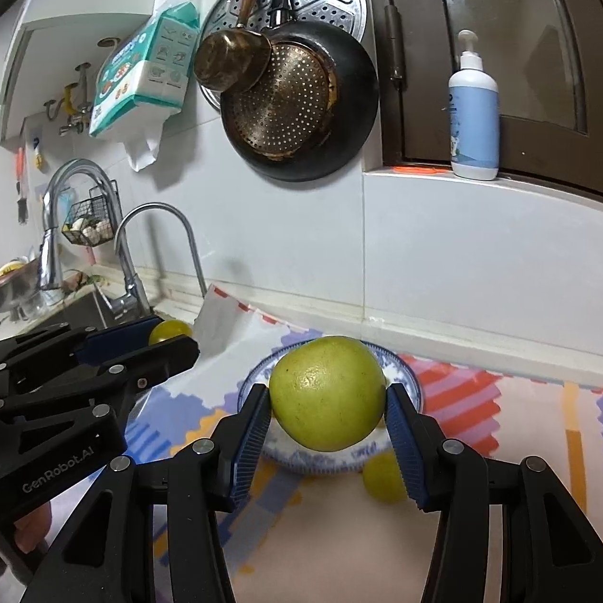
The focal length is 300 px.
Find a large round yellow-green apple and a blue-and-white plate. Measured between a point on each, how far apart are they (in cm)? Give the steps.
Large round yellow-green apple: at (327, 386), depth: about 10.1 cm
Blue-and-white plate: at (281, 449), depth: about 27.3 cm
Difference across the image: about 12.3 cm
Depth difference = 27.3 - 10.1 = 17.2 cm
Straight-line distance = sqrt(difference across the image^2 + depth difference^2) = sqrt(12.3^2 + 17.2^2) = 21.1 cm
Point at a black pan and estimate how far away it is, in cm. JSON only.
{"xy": [308, 114], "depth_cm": 27.1}
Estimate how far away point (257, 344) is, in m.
0.453
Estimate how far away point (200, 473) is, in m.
0.062
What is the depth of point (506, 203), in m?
0.262
